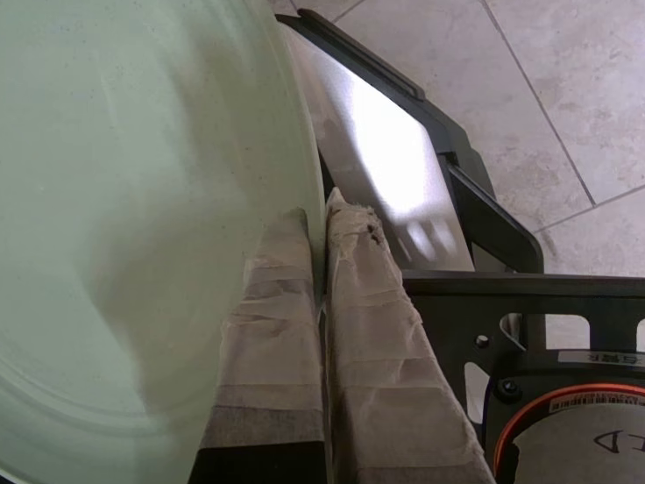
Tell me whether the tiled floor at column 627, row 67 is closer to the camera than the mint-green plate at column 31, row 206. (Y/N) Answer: N
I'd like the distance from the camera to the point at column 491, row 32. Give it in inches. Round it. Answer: 25 in, roughly.
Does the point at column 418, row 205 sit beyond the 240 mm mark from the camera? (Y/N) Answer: Y
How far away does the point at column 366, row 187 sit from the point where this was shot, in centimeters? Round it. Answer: 47 cm from the camera.
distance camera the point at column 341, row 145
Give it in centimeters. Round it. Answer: Around 46 cm.
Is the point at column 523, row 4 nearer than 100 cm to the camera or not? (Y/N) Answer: Y
